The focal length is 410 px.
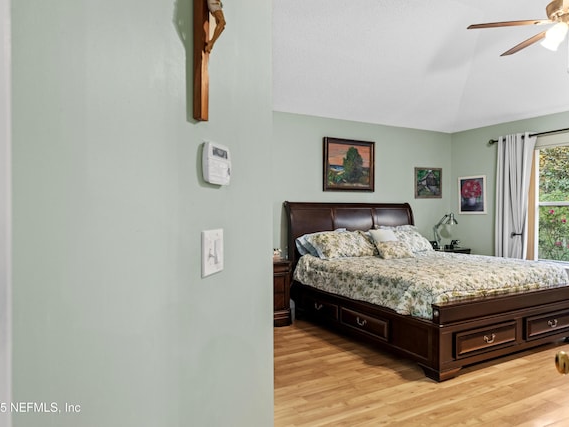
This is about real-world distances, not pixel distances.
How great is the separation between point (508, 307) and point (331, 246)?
75.3 inches

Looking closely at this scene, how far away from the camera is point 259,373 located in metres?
1.27

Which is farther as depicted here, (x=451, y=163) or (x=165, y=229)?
(x=451, y=163)

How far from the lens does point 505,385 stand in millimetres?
2823

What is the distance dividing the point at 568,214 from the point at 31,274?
582 centimetres

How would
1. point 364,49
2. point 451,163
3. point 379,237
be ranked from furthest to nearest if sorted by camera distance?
point 451,163, point 379,237, point 364,49

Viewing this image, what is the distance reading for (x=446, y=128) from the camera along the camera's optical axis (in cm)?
613

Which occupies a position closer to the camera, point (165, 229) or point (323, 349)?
point (165, 229)

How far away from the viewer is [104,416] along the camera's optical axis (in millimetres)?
629

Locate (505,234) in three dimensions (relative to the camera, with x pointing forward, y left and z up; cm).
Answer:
(539, -296, -28)

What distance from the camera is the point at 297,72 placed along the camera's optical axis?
429 centimetres

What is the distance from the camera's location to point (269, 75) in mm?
1345

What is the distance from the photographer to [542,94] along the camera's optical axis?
15.4ft

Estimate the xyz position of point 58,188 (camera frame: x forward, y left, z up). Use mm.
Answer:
(534, 295, 33)

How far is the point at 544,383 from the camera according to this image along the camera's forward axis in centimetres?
285

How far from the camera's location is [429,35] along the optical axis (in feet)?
12.3

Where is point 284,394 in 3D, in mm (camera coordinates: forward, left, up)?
(2717, 0, -1212)

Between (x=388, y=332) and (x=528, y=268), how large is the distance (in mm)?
1423

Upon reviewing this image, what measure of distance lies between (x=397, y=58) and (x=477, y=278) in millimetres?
2351

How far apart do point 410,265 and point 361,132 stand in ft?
7.73

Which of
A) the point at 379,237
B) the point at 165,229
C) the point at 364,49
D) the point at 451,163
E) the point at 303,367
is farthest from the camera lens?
the point at 451,163

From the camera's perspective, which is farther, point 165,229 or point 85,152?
point 165,229

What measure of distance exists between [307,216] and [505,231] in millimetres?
2694
